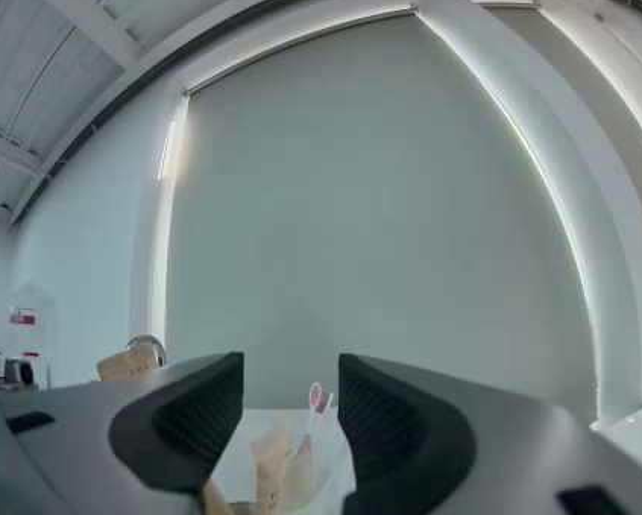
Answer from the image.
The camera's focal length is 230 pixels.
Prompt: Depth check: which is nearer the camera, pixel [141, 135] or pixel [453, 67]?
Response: pixel [453, 67]

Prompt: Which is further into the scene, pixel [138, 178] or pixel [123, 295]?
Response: pixel [138, 178]

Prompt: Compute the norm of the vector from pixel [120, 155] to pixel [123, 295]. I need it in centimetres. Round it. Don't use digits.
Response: ninety-five centimetres

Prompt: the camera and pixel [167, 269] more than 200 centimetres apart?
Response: no

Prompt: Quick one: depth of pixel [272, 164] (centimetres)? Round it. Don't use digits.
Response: ninety-one centimetres

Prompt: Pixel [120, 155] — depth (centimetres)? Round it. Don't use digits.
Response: one hundred four centimetres

